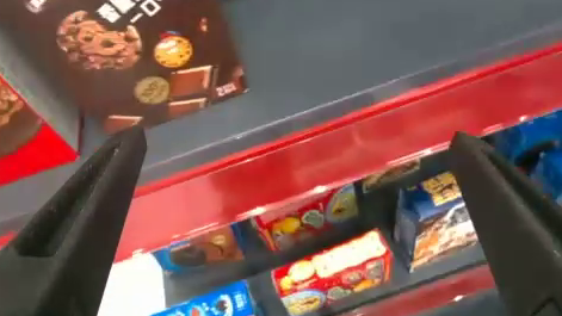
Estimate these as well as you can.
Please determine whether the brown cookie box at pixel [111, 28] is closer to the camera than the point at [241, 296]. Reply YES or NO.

YES.

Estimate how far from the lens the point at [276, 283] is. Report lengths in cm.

It's 45.9 centimetres away.

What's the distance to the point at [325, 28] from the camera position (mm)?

It's 244 millimetres away.

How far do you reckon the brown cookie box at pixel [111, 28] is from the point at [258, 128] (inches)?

I'd say 3.3 inches.

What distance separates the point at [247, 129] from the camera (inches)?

Depth: 8.1 inches.

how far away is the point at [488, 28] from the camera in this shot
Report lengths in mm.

It's roughly 222 millimetres from the lens.

